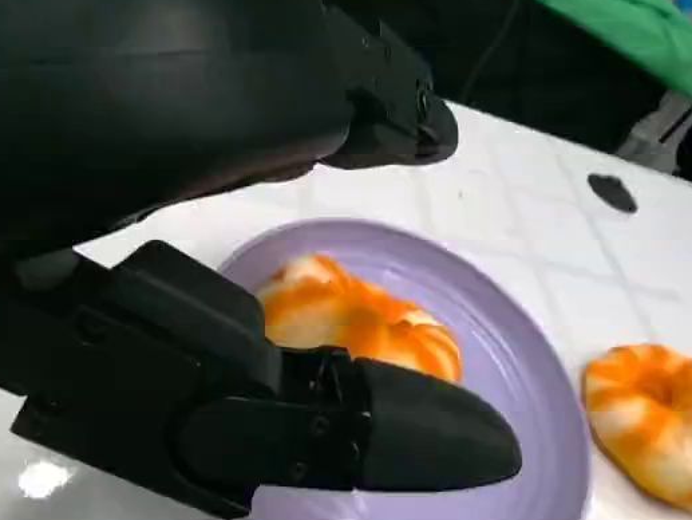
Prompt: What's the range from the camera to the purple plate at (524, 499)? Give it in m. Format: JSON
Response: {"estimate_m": 0.249}

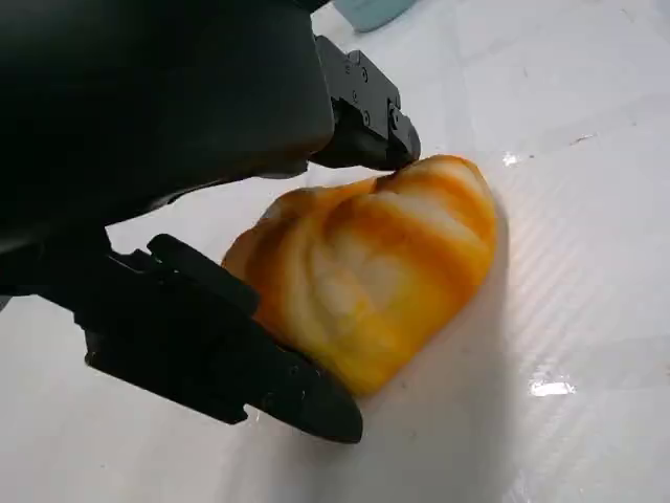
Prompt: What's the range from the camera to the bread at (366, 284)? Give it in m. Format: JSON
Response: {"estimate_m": 0.122}

